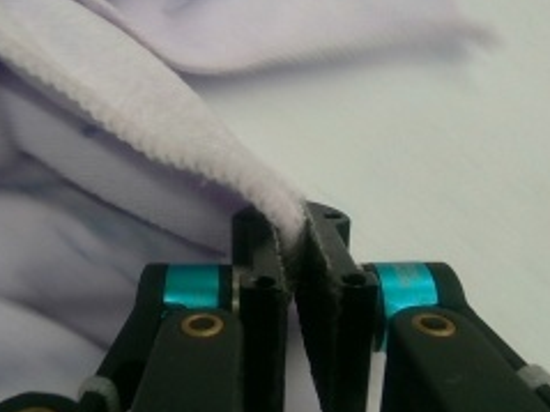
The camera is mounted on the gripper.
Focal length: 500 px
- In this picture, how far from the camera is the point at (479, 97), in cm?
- 18.9 cm
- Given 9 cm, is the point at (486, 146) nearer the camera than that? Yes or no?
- No
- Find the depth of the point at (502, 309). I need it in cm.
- 14.9 cm
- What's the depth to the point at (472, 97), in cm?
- 18.8 cm
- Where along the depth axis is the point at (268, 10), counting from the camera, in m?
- 0.180 m
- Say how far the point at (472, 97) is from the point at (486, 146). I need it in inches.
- 0.8 in
